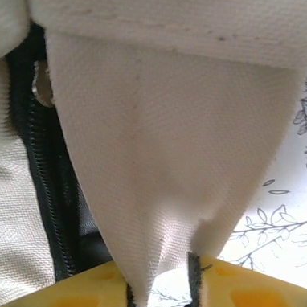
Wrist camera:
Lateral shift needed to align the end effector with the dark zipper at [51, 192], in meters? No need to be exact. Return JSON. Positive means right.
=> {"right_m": -0.03}
